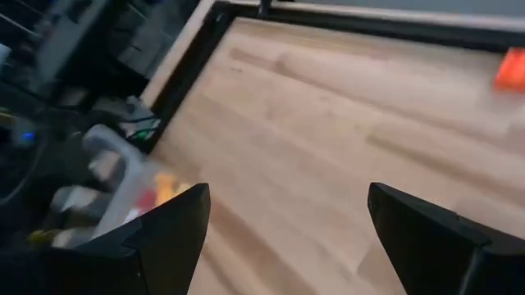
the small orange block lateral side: Right
